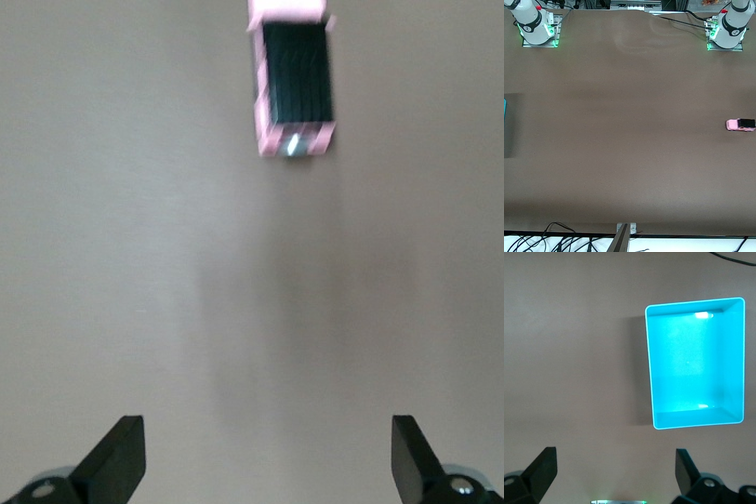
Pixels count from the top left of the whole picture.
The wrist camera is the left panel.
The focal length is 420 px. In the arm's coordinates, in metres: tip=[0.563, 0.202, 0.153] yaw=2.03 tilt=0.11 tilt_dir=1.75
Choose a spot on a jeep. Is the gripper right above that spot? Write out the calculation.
Jeep: pixel (295, 93)
Spot straight below the gripper: (260, 322)
Error right in the picture ~ 0.027 m
Error up in the picture ~ 0.161 m
Picture right, in the arm's axes = (cos(yaw), sin(yaw)) = (cos(2.03), sin(2.03)) = (-0.443, 0.896)
Picture up, in the arm's axes = (-sin(yaw), cos(yaw)) = (-0.896, -0.443)
Move = error right * picture right + error up * picture up = 0.027 * (-0.443, 0.896) + 0.161 * (-0.896, -0.443) = (-0.156, -0.047) m
New position = tip + move = (0.563, 0.202) + (-0.156, -0.047) = (0.407, 0.155) m
Distance to move = sqrt((-0.156)**2 + (-0.047)**2) = 0.163 m
Lined up (within 0.02 m)? 0.163 >= 0.02, so no
